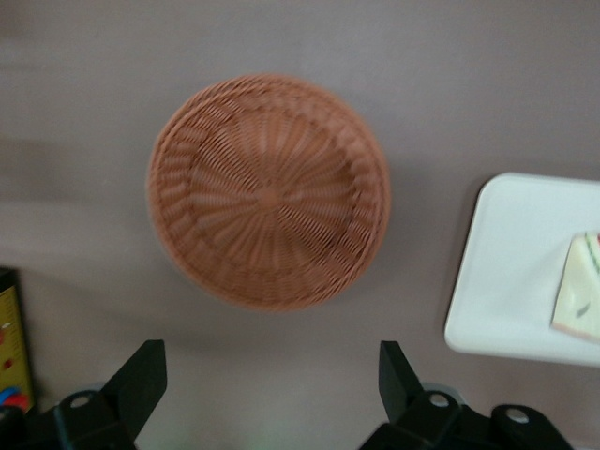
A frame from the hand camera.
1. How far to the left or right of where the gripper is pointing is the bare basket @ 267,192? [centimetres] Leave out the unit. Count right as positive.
-3.2
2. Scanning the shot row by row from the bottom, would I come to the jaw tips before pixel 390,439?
no
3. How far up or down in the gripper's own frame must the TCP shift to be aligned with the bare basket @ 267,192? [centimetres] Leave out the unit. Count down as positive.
-4.8
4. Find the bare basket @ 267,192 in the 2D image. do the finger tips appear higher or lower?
lower
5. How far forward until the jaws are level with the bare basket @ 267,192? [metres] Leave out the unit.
0.329
